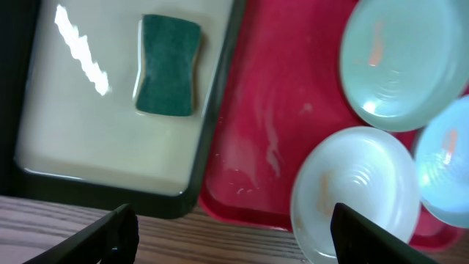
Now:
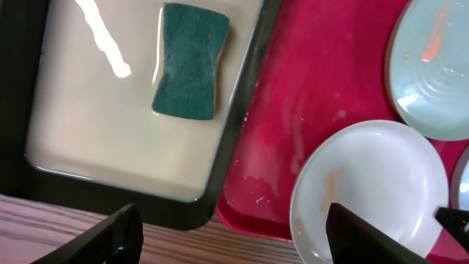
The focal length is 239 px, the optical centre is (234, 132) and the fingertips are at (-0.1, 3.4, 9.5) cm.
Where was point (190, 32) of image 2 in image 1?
[166, 39]
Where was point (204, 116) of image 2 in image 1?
[183, 113]
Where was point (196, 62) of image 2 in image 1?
[174, 65]
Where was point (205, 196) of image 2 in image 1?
[189, 189]
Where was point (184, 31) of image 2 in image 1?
[161, 38]
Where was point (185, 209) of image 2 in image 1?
[170, 202]
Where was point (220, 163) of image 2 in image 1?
[201, 157]
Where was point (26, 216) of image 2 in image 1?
[14, 220]
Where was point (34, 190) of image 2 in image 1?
[24, 190]
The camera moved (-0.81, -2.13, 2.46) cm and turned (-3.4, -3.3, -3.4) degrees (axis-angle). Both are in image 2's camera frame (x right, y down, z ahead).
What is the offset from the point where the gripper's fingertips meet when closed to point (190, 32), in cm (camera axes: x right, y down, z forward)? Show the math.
Match in image 1: (166, 39)
Lens distortion: small
Corrected for the turn = (166, 39) rotated by (3.4, 3.3, 3.4) degrees = (185, 20)
Shift in y = 20 - 32 = -12 px
Pixels from centre = 20 - 132 = -112 px
Depth = (focal length * move down - pixels from centre * move ahead) / shift = (239 * (-2.13) - (-112) * 2.46) / (-12) = (-509.07 - (-275.52)) / (-12) = -233.55 / (-12) = 19.5 cm
Right of the camera ~ -3.7 cm
Down from the camera ~ -8.2 cm
From the fingertips = (right, down, depth) - fingertips = (-3.7, -8.2, 19.5) - (-0.1, 3.4, 9.5) = (-3.6, -11.6, 10.0) cm
Between the fingers? no
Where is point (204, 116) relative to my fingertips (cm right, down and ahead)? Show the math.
Match in image 1: (183, 113)
Lens distortion: small
Corrected for the turn = (183, 113) rotated by (3.4, 3.3, 3.4) degrees = (199, 96)
Shift in y = 96 - 116 = -20 px
Pixels from centre = 96 - 132 = -36 px
Depth = (focal length * move down - pixels from centre * move ahead) / shift = (239 * (-2.13) - (-36) * 2.46) / (-20) = (-509.07 - (-88.56)) / (-20) = -420.51 / (-20) = 21.0 cm
Right of the camera = (x - centre x) * depth / focal length = (204 - 234) * 21.0 / 239 = -2.6 cm
Down from the camera = (y - centre y) * depth / focal length = (116 - 132) * 21.0 / 239 = -1.4 cm
From the fingertips = (right, down, depth) - fingertips = (-2.6, -1.4, 21.0) - (-0.1, 3.4, 9.5) = (-2.5, -4.8, 11.5) cm
Between the fingers? no
